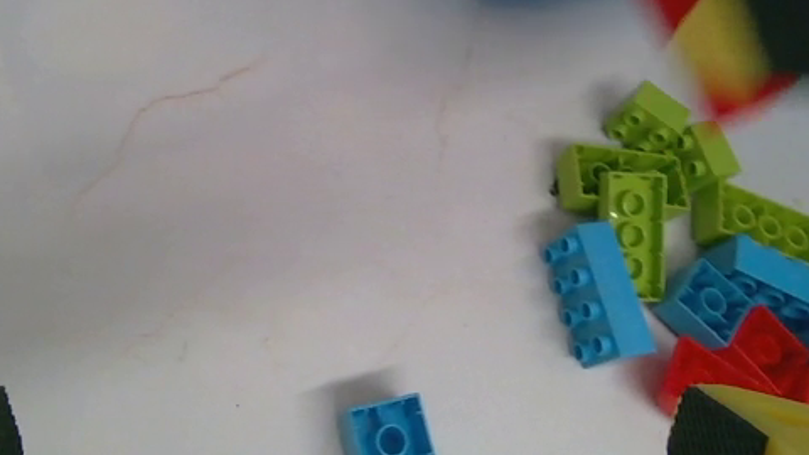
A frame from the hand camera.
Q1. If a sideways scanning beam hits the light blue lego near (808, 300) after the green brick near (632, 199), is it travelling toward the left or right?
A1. Right.

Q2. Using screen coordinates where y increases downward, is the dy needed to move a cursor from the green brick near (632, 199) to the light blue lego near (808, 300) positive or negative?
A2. Positive.

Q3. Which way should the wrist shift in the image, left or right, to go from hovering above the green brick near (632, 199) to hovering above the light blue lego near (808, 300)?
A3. Right.

